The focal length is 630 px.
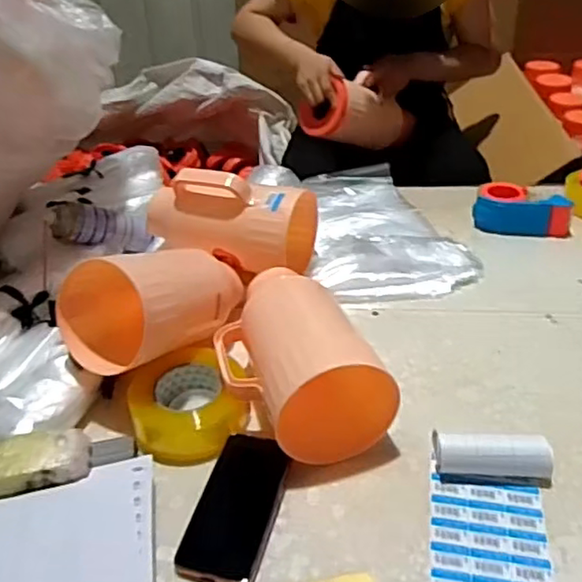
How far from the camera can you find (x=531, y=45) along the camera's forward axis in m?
1.79

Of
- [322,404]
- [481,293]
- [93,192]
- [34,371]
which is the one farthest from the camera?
[93,192]

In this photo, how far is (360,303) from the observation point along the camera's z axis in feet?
3.05

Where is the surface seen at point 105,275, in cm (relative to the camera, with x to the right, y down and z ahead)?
(-20.9, -1.9, 70.4)

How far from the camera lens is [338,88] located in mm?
1268

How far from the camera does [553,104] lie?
4.905 feet

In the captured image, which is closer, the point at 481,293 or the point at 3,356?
the point at 3,356

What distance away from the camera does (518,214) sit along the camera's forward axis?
1064mm

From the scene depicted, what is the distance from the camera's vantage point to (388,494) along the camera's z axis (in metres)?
0.67

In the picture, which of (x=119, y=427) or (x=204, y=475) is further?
(x=119, y=427)

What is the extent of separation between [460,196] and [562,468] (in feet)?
1.91

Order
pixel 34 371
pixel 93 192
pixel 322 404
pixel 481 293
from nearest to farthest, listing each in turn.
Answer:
pixel 322 404 < pixel 34 371 < pixel 481 293 < pixel 93 192

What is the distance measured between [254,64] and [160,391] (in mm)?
1686

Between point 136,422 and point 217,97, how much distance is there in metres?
1.53

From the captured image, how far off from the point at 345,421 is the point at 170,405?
22.9cm

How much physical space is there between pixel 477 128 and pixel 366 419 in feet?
3.61

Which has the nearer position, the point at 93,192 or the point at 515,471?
the point at 515,471

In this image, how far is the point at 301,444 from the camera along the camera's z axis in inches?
26.11

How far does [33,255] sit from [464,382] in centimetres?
63.1

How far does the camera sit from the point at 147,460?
0.68 metres

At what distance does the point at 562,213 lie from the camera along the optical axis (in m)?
1.05

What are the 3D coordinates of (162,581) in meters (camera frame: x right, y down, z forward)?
(-0.119, 0.264, 0.601)

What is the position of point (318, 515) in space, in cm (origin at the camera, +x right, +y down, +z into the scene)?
(2.6, 22.3, 65.9)
